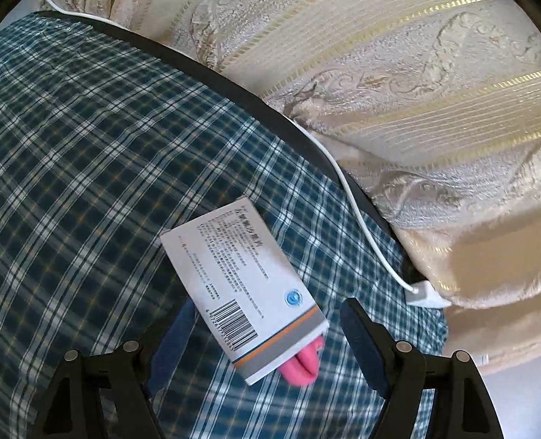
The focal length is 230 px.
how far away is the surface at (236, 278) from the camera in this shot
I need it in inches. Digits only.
4.8
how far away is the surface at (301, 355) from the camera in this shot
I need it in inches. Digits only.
5.6
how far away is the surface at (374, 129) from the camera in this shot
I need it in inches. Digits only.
8.9
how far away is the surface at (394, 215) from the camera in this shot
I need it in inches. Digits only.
11.2
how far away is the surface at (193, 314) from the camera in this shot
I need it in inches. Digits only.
4.1
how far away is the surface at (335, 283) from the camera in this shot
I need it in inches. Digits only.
8.5
